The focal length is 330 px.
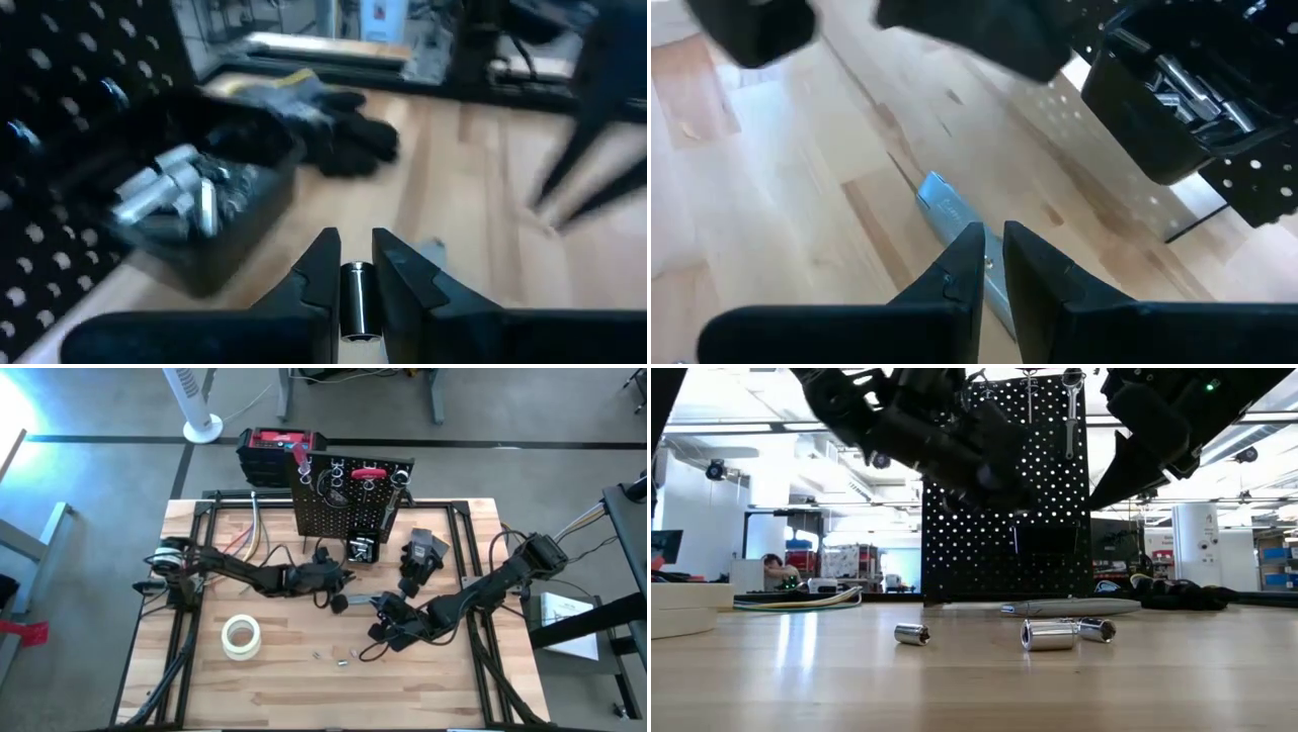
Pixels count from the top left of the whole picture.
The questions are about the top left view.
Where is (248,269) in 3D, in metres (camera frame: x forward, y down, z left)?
(0.253, 0.065, 0.060)

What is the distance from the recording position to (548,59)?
1.580 feet

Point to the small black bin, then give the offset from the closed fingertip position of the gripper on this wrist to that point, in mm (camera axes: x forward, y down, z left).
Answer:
[192, 206], offset (64, -8, 81)

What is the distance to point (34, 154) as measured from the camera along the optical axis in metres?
0.164

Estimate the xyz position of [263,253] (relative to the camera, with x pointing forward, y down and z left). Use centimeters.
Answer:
(26.3, 5.6, 5.1)

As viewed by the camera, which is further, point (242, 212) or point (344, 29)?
point (344, 29)

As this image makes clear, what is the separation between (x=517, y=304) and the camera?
0.732 ft

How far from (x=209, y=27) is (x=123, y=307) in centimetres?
337.4

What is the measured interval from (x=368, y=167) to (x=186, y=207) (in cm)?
19.3

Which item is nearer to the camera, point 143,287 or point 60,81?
point 60,81

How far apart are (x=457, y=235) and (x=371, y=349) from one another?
120mm

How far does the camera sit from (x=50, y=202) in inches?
6.91

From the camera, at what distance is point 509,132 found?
374mm

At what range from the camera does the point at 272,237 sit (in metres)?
0.275

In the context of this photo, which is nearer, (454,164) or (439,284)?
(439,284)

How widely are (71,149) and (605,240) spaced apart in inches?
14.88

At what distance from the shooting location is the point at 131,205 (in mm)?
171

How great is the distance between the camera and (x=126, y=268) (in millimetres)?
257
